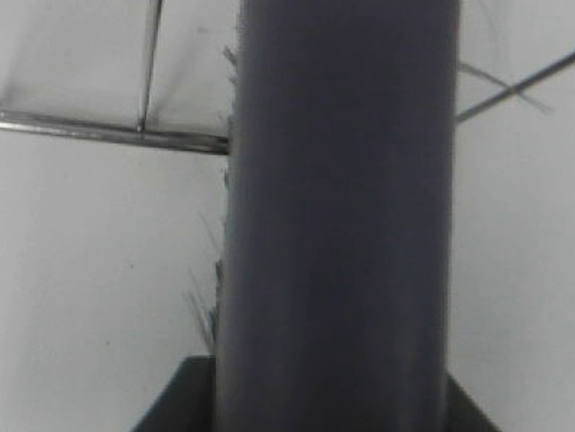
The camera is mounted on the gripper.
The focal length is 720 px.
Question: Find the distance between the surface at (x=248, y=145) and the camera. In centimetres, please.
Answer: 9.6 cm

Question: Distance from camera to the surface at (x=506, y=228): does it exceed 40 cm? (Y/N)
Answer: N

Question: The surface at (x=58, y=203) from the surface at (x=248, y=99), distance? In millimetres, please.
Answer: 124 mm

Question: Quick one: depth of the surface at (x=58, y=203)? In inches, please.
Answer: 8.1 in

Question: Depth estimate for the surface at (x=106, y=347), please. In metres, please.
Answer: 0.206 m

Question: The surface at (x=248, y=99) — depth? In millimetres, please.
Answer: 98 mm

